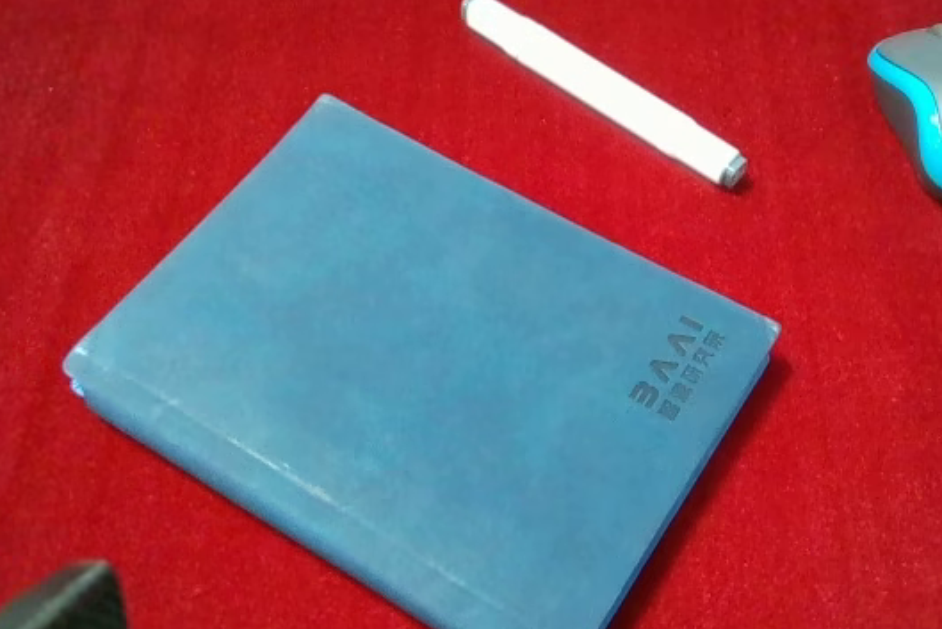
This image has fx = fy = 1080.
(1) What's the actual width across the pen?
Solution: 1.9cm
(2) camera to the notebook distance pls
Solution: 38.2cm
